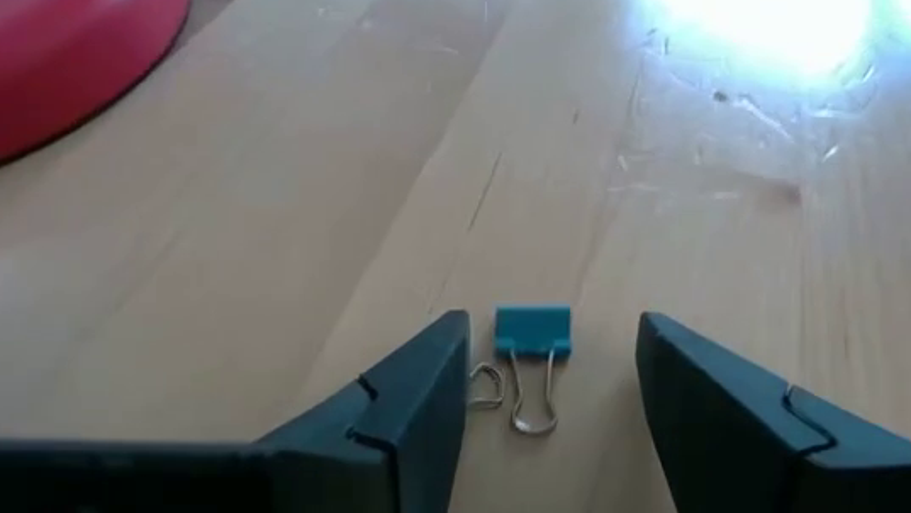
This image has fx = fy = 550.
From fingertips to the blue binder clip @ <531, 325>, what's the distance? 0.005 meters.
